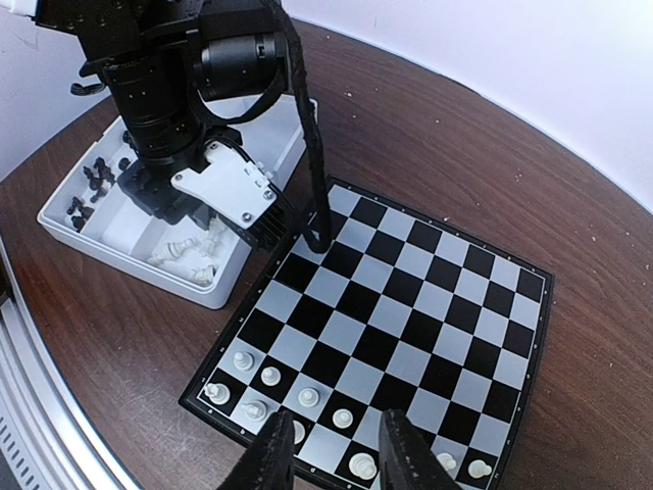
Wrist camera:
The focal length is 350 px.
How much should the hand move in the plane at right angles to the fingers to point right at the white pawn at pixel (x=480, y=470)? Measure in cm. Round it.
Answer:
Move 12 cm to the right and 17 cm down.
To get my fingers lined up with the board at pixel (x=418, y=319), which way and how far do I move sideways? Measure in cm. Round it.
Answer:
It's 8 cm to the right.
How far left/right must the TCP travel to sit in line with the white tray at pixel (x=120, y=235)? Measure in cm. Round it.
Answer:
Around 24 cm to the left.
